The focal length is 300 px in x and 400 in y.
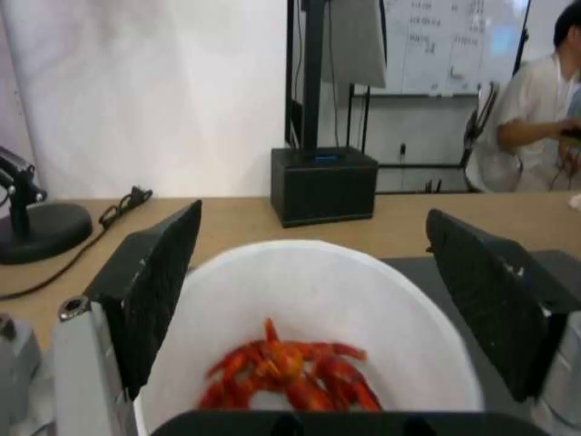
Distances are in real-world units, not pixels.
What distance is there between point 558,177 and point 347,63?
1290 millimetres

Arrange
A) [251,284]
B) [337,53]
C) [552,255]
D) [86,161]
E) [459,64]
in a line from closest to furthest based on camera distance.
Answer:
[251,284] < [552,255] < [86,161] < [337,53] < [459,64]

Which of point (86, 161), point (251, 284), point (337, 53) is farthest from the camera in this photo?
point (337, 53)

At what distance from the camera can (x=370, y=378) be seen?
10.78 inches

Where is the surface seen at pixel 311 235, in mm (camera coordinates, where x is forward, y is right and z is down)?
(551, 38, 23)

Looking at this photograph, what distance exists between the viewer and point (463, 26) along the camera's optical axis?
276.5cm

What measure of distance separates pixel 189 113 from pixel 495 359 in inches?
26.12

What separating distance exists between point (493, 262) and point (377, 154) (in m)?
3.206

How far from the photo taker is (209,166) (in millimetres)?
688

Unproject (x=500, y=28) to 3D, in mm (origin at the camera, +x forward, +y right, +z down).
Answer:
(2813, 2009, -1372)

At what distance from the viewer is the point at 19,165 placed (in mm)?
479

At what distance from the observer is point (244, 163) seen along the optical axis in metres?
0.696

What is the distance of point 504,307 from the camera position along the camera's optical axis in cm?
8.5

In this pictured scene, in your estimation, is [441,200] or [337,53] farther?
[337,53]

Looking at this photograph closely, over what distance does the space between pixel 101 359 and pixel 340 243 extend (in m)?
0.474

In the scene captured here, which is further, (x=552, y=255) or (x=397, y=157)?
(x=397, y=157)

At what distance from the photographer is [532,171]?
173.7 centimetres

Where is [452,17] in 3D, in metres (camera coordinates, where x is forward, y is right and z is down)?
(2.724, 1.499, -1.400)

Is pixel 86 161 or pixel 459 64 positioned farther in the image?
pixel 459 64

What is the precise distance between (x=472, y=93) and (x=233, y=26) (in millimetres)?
3118

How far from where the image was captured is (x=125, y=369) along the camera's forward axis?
3.13 inches

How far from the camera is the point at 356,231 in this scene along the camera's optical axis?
0.566m

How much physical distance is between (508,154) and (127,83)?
6.849ft
